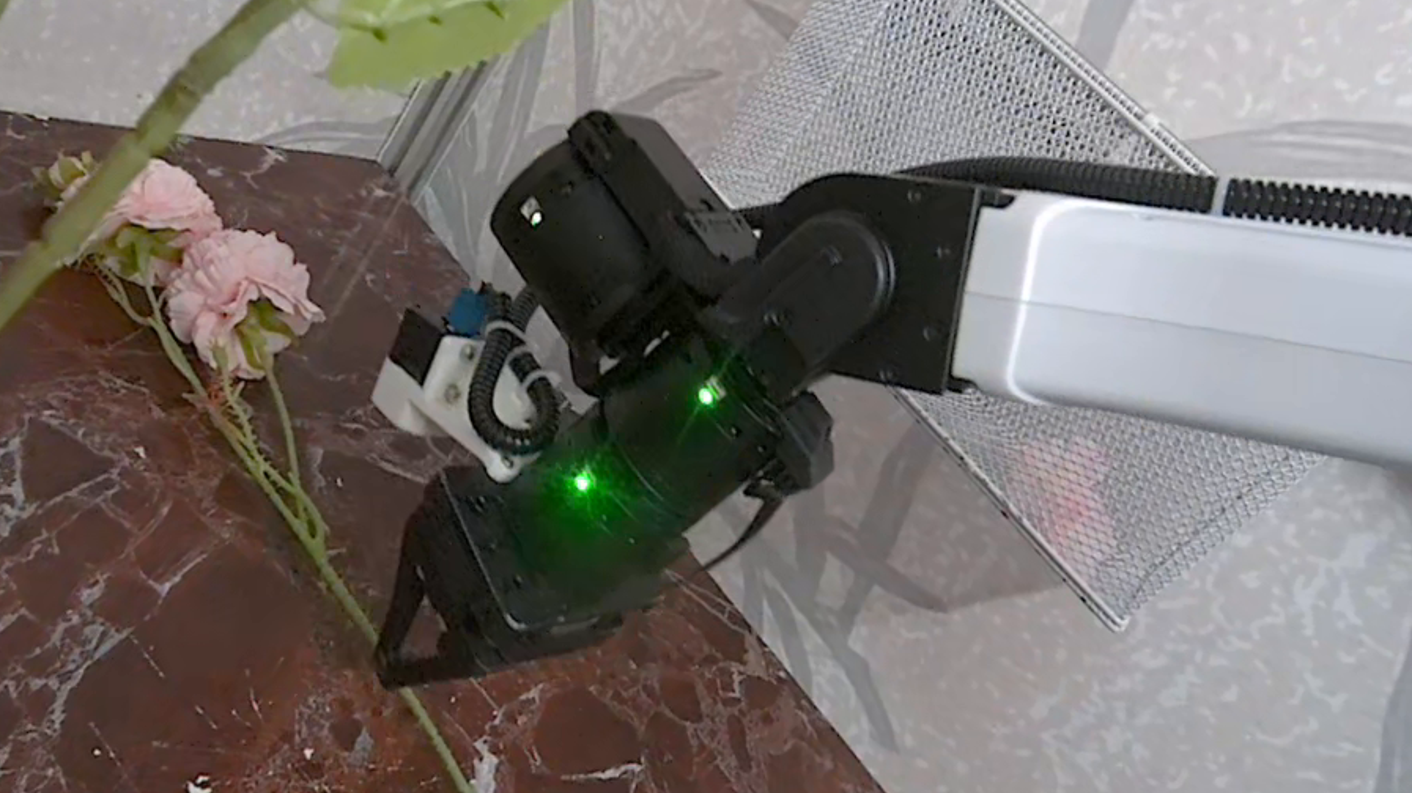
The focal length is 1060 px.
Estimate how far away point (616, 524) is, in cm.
37.8
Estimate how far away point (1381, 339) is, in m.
0.27
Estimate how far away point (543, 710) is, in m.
0.54
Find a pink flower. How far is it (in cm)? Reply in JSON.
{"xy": [244, 285], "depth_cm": 54.6}
